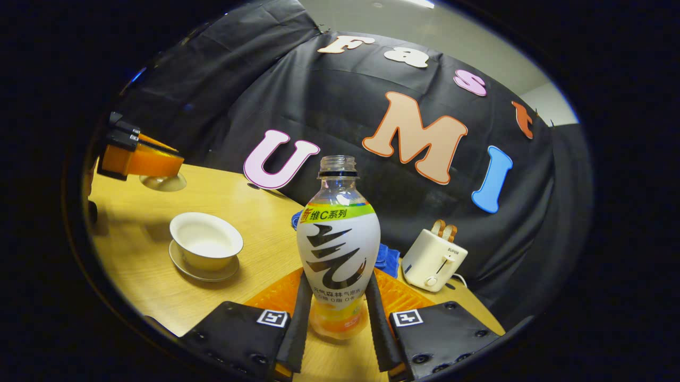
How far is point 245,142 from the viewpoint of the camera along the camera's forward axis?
2.460 feet

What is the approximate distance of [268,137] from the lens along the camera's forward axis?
0.784 m

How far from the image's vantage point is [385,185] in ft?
2.226

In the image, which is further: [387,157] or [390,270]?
[387,157]

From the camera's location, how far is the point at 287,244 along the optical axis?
37.9cm

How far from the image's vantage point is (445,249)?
1.265ft

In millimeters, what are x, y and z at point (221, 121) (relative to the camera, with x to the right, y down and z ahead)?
(-634, -452, 665)

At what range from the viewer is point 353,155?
0.698 metres

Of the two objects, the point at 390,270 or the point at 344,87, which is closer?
the point at 390,270

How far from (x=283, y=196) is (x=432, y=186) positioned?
67.3cm

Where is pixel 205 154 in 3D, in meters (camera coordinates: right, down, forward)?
(-0.726, -0.252, 0.687)

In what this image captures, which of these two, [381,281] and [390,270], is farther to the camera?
[390,270]

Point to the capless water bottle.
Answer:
(339,249)

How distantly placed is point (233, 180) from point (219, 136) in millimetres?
341

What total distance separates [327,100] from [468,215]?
89.0cm

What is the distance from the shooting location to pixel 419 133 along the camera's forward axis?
0.602 m

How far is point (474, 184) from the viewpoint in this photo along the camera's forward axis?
0.572 metres

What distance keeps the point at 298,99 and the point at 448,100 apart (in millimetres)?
752
